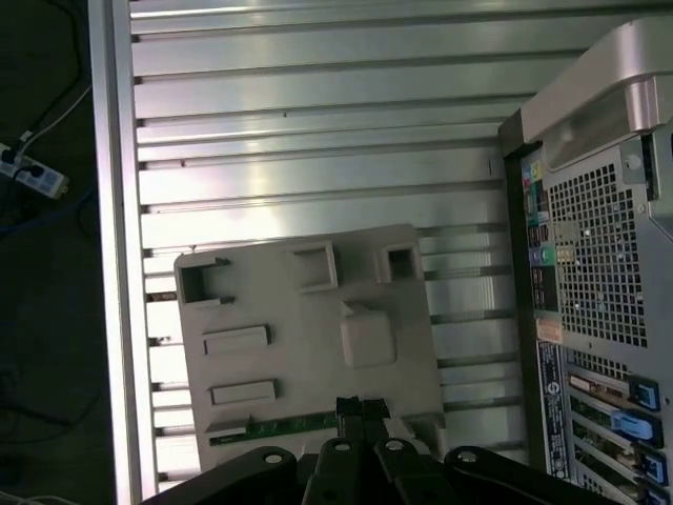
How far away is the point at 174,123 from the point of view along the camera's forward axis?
0.38 meters

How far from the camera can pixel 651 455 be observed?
0.764ft

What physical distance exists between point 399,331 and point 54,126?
1273mm

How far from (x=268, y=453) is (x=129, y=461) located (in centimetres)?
32.6

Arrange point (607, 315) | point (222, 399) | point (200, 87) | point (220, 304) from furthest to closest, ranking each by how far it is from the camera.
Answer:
point (200, 87)
point (222, 399)
point (220, 304)
point (607, 315)

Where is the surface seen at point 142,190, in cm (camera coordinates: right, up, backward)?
(-17.4, 6.0, -37.2)

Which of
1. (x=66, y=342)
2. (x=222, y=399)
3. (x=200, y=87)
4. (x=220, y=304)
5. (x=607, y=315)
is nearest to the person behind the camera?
(x=607, y=315)

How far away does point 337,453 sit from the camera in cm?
10.8

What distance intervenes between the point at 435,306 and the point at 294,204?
15.7 cm

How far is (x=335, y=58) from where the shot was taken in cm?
38.1

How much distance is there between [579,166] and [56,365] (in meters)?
1.34

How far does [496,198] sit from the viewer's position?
1.245 ft

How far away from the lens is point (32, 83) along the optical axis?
119.1 centimetres

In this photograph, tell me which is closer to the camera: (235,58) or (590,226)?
(590,226)

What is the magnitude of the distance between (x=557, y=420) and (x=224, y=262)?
1.040 ft

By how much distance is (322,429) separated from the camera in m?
0.34

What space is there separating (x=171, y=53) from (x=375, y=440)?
0.38m

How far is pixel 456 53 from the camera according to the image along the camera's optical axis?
0.38m

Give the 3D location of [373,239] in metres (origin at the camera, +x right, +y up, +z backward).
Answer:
(0.033, 0.016, -0.369)

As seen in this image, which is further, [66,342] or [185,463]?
[66,342]

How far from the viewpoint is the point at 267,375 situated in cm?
36.0

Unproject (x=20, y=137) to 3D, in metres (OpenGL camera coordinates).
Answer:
(-0.905, 0.345, -1.178)

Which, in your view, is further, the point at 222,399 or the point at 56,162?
the point at 56,162
